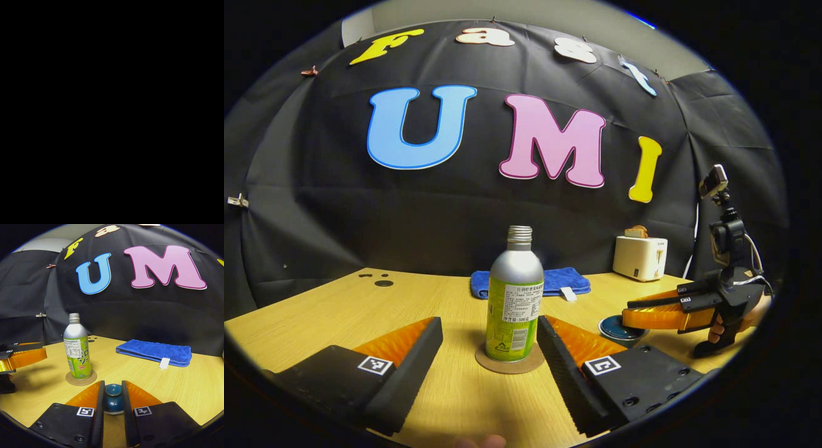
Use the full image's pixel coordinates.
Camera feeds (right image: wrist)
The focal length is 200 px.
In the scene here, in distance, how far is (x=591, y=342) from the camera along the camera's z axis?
0.320ft

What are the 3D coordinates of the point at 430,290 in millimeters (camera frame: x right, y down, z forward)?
(-227, 190, 432)

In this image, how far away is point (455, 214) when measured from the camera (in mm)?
551

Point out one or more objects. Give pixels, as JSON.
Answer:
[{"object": "water bottle", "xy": [513, 298]}]

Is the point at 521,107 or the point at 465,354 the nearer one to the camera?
the point at 465,354

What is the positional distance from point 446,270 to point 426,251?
0.092 metres

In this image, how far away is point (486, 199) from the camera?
0.567 metres

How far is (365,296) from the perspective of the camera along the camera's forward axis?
312mm

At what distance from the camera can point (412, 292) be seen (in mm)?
400

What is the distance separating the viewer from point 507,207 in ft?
1.916

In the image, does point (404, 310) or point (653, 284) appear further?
point (653, 284)

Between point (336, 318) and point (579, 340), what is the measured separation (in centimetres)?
38.1

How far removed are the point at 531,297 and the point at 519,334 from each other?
56 mm

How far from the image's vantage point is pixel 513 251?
0.227 m

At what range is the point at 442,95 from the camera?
0.489 m

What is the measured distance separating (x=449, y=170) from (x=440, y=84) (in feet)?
1.266

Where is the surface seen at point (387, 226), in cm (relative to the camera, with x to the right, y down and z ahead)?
(-40.9, 0.8, 50.9)

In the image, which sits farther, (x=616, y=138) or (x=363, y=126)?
(x=616, y=138)
